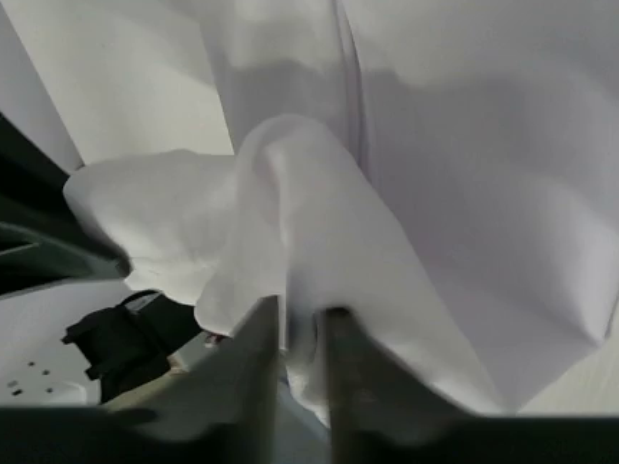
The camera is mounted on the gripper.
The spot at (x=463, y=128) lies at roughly 19.2cm from the camera.
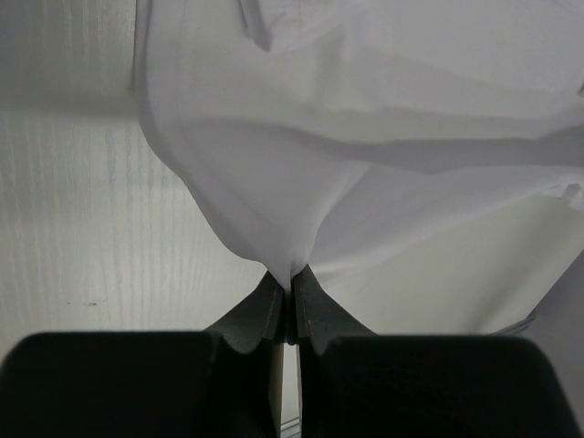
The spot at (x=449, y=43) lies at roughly 21.9cm from the camera.
